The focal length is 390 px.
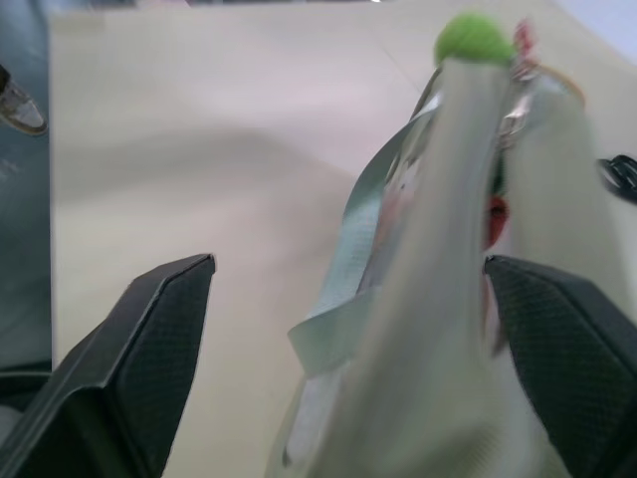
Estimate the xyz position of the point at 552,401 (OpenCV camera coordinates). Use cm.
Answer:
(4.7, 3.2, 7.6)

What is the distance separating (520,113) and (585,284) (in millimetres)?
125

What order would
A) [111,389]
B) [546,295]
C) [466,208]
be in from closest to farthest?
[111,389]
[546,295]
[466,208]

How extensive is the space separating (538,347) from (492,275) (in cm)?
2.4

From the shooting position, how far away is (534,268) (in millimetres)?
87

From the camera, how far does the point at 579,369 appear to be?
68 mm

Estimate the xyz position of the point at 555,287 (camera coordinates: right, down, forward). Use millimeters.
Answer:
(48, 10, 76)

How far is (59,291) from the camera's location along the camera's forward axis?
0.822 ft

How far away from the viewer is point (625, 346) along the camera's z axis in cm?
6.2

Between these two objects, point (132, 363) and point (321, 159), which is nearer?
point (132, 363)

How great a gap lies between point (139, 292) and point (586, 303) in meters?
0.083

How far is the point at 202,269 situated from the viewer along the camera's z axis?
94mm

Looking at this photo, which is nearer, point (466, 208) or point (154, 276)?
point (154, 276)

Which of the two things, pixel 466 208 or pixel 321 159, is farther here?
pixel 321 159

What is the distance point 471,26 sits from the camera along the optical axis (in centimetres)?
22.3

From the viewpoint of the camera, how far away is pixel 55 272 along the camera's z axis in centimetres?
25.9

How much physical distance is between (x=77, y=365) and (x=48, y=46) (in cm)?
47.5

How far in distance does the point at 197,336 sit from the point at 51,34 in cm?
47.8

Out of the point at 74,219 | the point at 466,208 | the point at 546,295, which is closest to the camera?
the point at 546,295

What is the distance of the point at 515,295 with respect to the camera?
0.091 m

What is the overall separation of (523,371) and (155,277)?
8.2 cm

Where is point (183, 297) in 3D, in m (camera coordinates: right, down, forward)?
(-0.026, 0.012, 0.079)

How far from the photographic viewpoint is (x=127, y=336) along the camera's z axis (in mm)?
63
